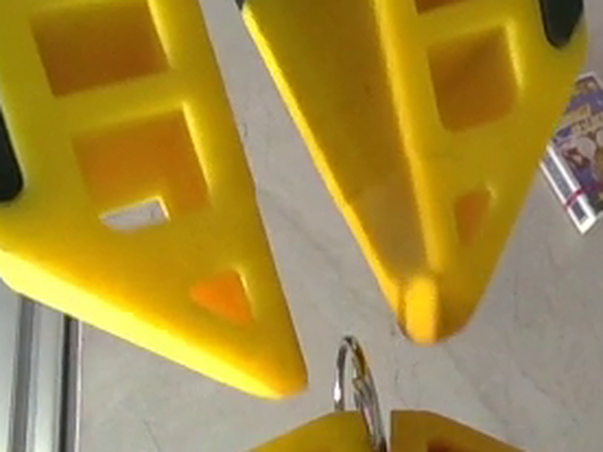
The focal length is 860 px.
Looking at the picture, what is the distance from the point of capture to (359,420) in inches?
3.54

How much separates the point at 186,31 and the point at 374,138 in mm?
29

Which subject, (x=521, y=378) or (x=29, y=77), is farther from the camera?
(x=521, y=378)

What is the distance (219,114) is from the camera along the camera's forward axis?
0.271 feet

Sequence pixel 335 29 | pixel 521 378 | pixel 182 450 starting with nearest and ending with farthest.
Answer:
pixel 335 29
pixel 182 450
pixel 521 378

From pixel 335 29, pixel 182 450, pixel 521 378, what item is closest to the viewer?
pixel 335 29

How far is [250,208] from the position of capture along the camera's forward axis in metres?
0.085

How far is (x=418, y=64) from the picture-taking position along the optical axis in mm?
89

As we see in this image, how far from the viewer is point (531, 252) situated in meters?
0.468

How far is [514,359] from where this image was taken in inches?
17.31

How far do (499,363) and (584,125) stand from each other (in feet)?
0.498

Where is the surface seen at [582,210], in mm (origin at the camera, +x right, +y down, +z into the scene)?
(157, -9, 470)

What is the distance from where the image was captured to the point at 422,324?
0.102m

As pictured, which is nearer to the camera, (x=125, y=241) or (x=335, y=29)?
(x=125, y=241)

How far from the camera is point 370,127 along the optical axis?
0.100m

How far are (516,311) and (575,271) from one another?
0.147 feet

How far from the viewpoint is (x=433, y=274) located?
94 mm

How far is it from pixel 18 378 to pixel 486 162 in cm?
34.8

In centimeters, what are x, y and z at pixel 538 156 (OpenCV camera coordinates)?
(2.7, -0.8, 9.5)

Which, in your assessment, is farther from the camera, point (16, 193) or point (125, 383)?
point (125, 383)

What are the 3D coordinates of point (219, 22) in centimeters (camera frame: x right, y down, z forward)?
(-4.8, -12.0, 50.3)
